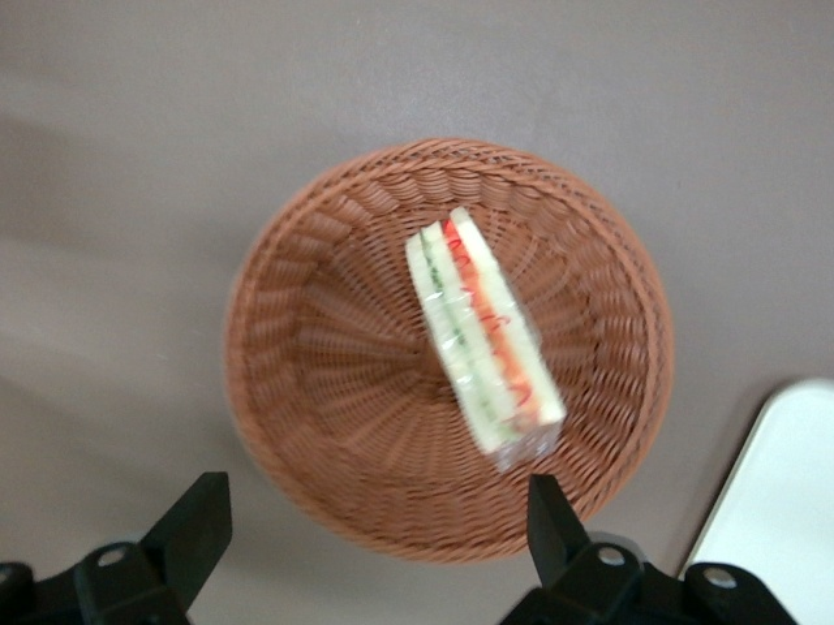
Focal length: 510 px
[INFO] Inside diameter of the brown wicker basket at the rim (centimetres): 27
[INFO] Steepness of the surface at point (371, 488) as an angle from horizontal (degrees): 50
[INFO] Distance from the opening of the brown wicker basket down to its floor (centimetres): 4
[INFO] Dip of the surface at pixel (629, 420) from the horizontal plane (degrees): 62
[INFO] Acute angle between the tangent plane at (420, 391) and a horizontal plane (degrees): 7
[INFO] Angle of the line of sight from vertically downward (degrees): 14
